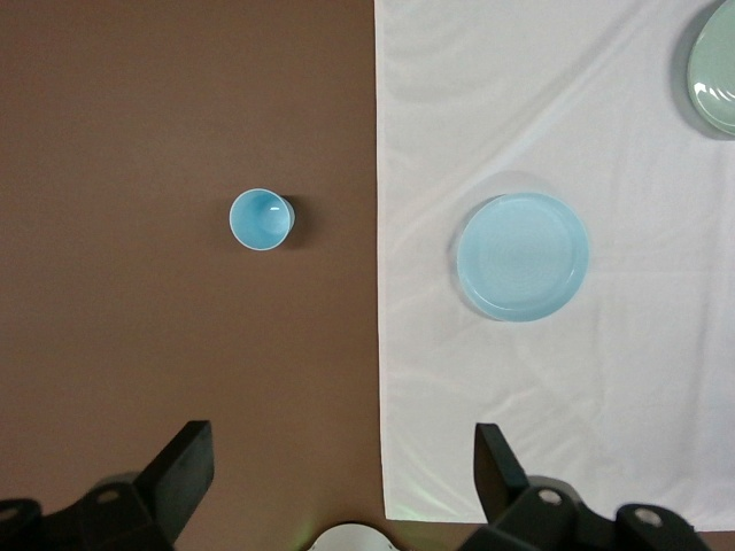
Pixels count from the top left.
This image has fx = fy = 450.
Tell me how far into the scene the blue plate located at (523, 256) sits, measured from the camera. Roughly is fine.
approximately 25 in
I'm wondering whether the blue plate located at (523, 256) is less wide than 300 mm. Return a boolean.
true
